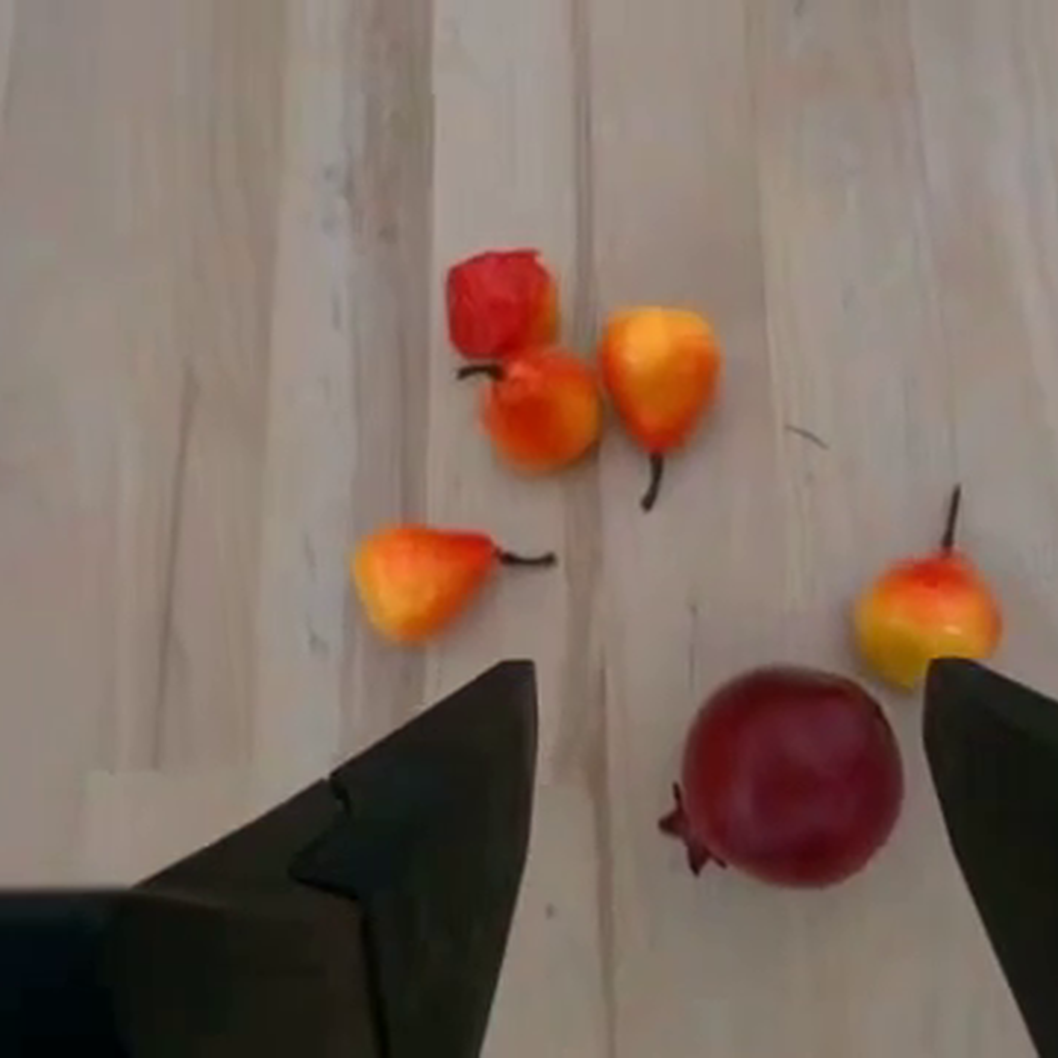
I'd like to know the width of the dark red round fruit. 2 in
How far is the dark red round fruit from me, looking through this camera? 8 in
